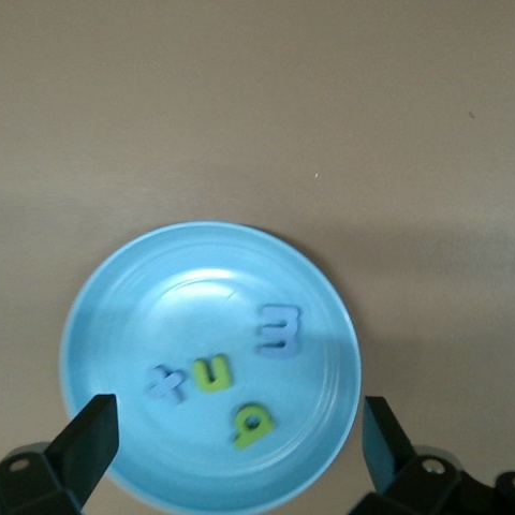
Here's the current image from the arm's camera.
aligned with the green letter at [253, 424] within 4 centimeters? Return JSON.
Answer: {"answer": false}
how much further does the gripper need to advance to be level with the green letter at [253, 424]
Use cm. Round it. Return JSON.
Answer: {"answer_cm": 12}
